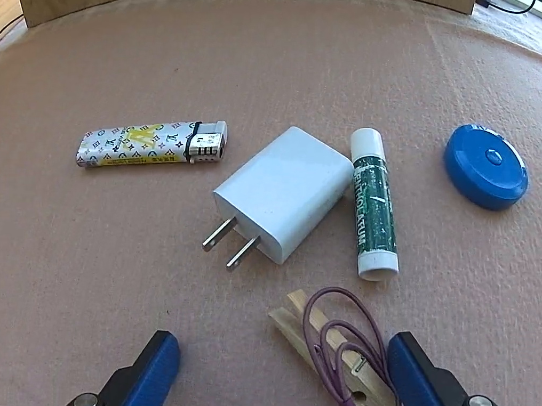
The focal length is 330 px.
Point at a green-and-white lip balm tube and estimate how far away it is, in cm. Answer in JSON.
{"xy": [374, 204], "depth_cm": 12.4}
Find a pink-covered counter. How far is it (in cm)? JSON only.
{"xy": [67, 285], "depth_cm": 12.7}
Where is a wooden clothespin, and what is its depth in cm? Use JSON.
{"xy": [359, 367], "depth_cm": 11.3}
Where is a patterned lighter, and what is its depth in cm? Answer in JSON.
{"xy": [152, 144], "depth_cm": 14.6}
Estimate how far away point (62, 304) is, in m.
0.124
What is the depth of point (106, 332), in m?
0.120
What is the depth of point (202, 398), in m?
0.110
